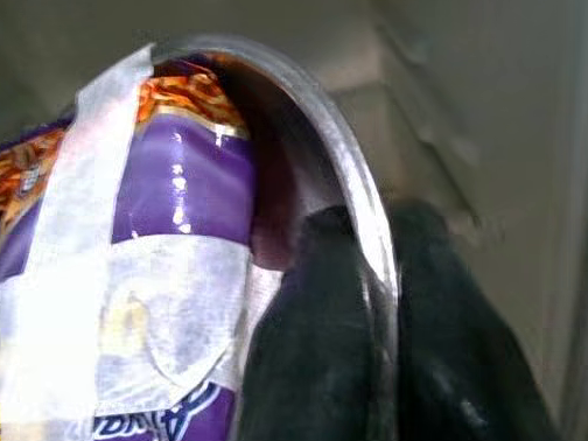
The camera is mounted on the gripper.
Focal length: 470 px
In this image, the depth of the purple snack packet located at <168, 228> is roughly 10.4 cm.
In the depth comparison of the spot at <128, 246> and the spot at <555, 146>, the closer one is the spot at <128, 246>.
From the lens, the spot at <83, 184> is about 11.7 cm away.
